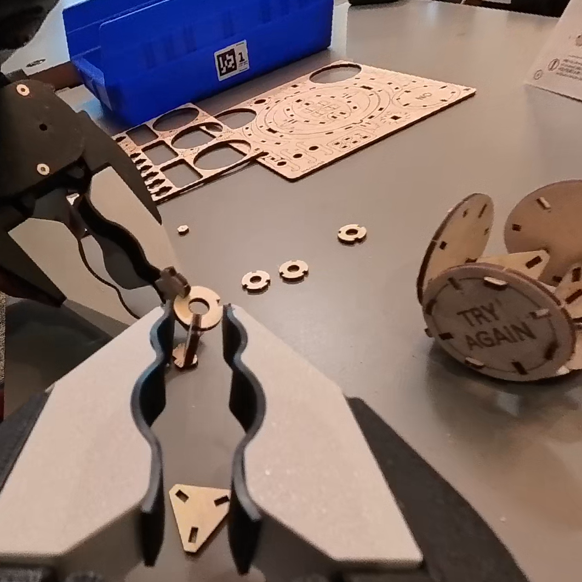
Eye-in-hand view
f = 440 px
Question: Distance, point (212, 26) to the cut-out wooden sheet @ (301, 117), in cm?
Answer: Looks like 15.4 centimeters.

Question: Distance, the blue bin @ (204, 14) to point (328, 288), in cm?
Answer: Looks like 37.3 centimeters.

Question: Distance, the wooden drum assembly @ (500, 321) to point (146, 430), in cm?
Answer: Looks like 14.5 centimeters.

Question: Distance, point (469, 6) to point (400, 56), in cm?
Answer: Looks like 15.6 centimeters.

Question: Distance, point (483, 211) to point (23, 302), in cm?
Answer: Looks like 28.5 centimeters.

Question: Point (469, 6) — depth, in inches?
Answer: The depth is 24.8 inches.

